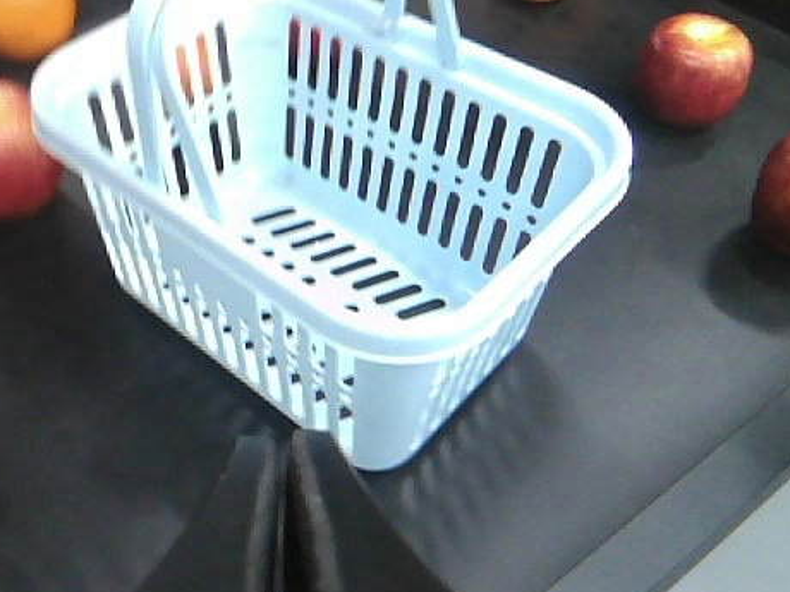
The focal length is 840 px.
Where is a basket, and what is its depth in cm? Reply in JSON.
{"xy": [346, 194], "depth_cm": 57.1}
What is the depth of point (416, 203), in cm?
52.9
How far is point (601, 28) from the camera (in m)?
0.74
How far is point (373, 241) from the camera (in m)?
0.56
